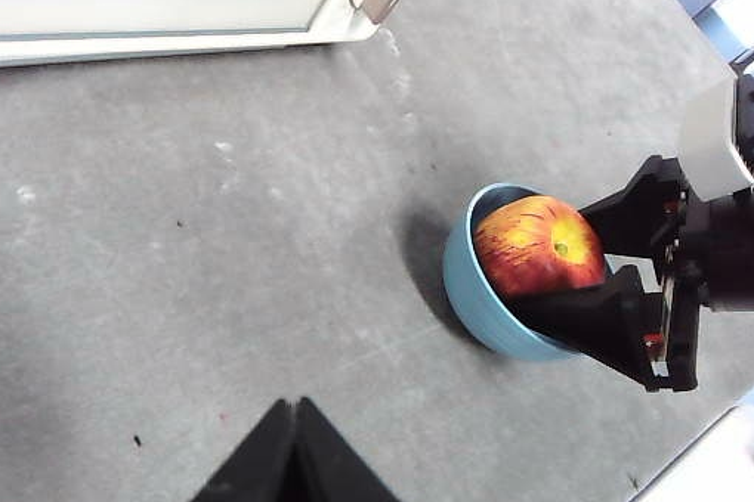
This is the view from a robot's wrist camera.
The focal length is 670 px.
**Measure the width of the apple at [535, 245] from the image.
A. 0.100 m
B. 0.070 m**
B.

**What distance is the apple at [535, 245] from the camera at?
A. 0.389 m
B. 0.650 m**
A.

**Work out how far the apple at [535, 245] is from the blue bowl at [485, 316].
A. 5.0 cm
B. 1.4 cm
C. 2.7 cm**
A.

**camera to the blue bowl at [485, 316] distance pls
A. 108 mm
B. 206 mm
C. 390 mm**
C.

